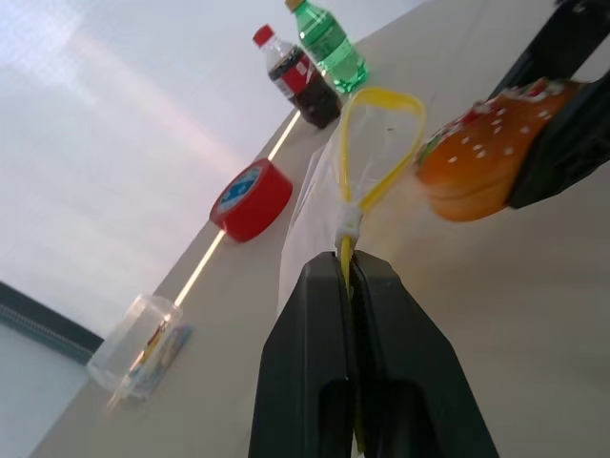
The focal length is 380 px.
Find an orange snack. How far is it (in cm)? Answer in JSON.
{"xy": [469, 164], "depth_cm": 15.4}
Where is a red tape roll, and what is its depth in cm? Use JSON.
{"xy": [257, 196], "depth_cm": 46.5}
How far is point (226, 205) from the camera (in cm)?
49.3
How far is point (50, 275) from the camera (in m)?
0.718
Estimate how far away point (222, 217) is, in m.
0.474
